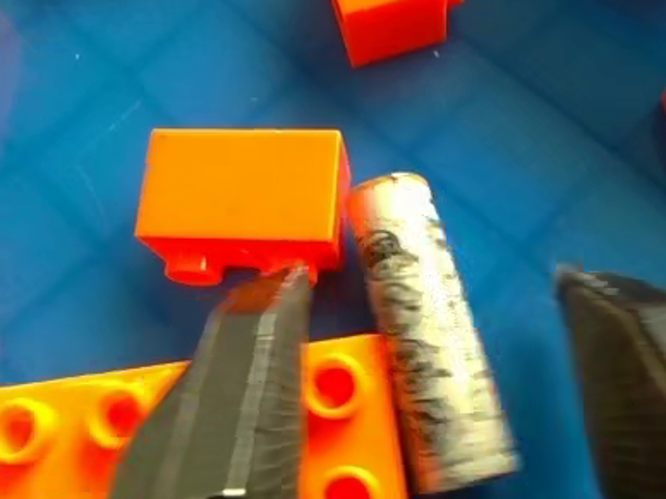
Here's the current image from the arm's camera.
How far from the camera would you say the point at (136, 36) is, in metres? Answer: 0.137 metres.
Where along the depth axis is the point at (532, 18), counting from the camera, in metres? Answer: 0.128 metres.
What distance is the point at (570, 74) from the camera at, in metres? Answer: 0.123 metres.
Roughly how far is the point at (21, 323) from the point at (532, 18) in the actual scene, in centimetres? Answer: 10.9 centimetres.
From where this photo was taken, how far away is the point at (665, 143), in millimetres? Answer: 116 millimetres.
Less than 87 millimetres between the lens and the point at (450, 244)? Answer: No.
